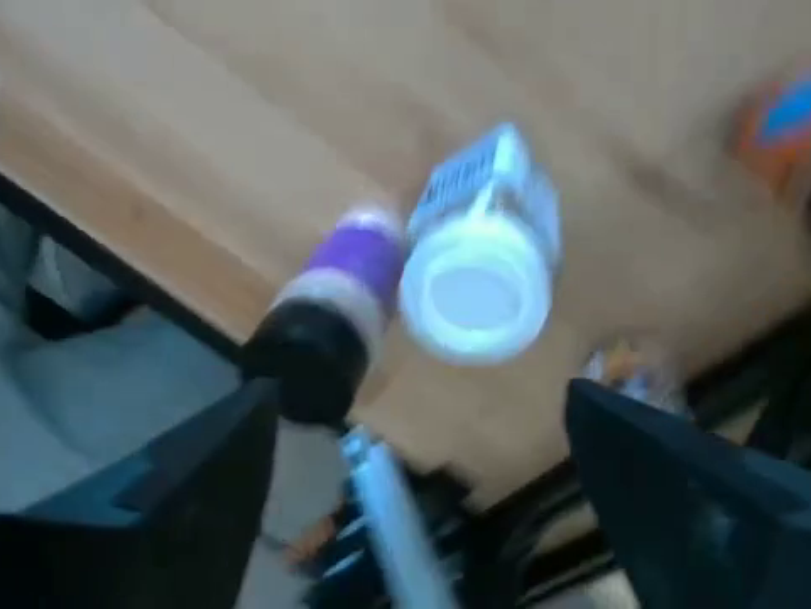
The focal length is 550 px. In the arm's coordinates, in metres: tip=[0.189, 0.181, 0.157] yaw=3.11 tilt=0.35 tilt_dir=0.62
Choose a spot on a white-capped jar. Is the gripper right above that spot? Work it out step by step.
White-capped jar: at (477, 279)
Going straight down, the gripper lands at: (471, 261)
Gap right in the picture ≈ 0.002 m
Gap up in the picture ≈ -0.005 m
Picture right, in the arm's axes = (cos(yaw), sin(yaw)) = (cos(3.11), sin(3.11)) = (-1.000, 0.032)
Picture up, in the arm's axes = (-sin(yaw), cos(yaw)) = (-0.032, -1.000)
Move = gap right × picture right + gap up × picture up = 0.002 × (-1.000, 0.032) + (-0.005) × (-0.032, -1.000) = (-0.002, 0.005) m
New position = tip + move = (0.189, 0.181) + (-0.002, 0.005) = (0.187, 0.186) m
Length of the move = √((-0.002)² + 0.005²) = 0.005 m
Lined up (within 0.02 m)? 0.005 < 0.02, so yes
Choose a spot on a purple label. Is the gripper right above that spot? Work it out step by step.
Purple label: at (360, 252)
Going straight down, the gripper lands at: (471, 261)
Gap right in the picture ≈ -0.051 m
Gap up in the picture ≈ -0.031 m
Picture right, in the arm's axes = (cos(yaw), sin(yaw)) = (cos(3.11), sin(3.11)) = (-1.000, 0.032)
Picture up, in the arm's axes = (-sin(yaw), cos(yaw)) = (-0.032, -1.000)
Move = gap right × picture right + gap up × picture up = -0.051 × (-1.000, 0.032) + (-0.031) × (-0.032, -1.000) = (0.052, 0.029) m
New position = tip + move = (0.189, 0.181) + (0.052, 0.029) = (0.241, 0.210) m
Length of the move = √(0.052² + 0.029²) = 0.060 m
Lined up (within 0.02 m)? 0.060 ≥ 0.02, so no
